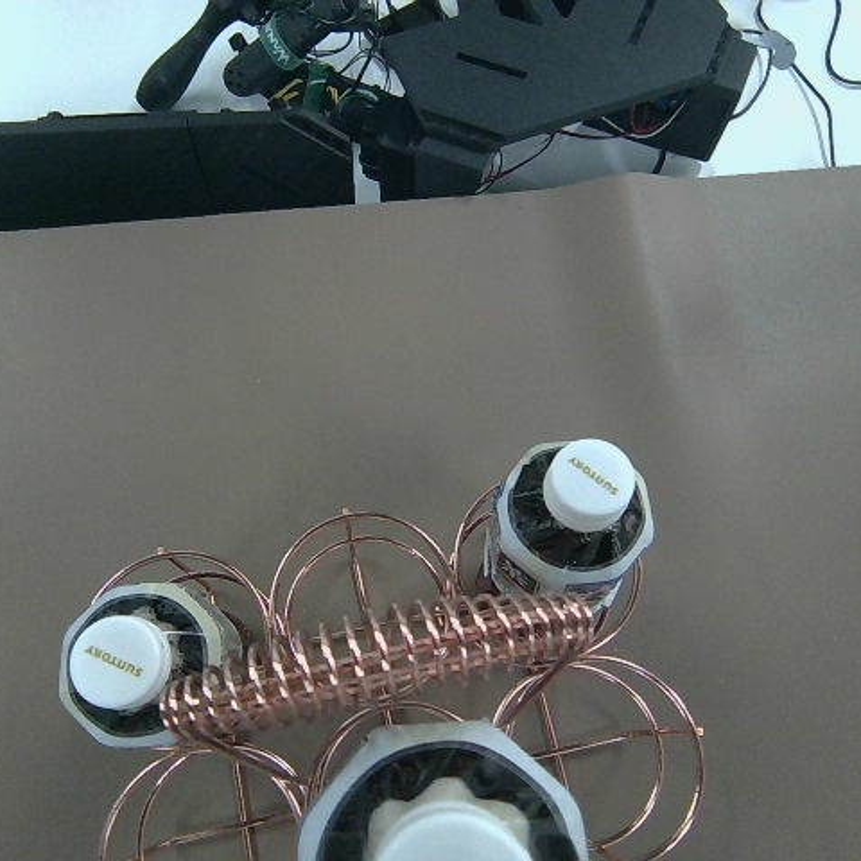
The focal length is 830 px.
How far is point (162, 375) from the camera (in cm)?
53.4
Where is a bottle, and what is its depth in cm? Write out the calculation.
Position in the image: (571, 524)
Opposite edges: (494, 504), (652, 535)
Span in pixels = sqrt((652 - 494)^2 + (535 - 504)^2) = 161 px
Actual span: about 6.2 cm
Distance = focal length * actual span / span in pixels = 830 * 6.2 / 161 = 32.0 cm
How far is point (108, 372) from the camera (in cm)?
53.4
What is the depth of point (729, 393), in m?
0.535
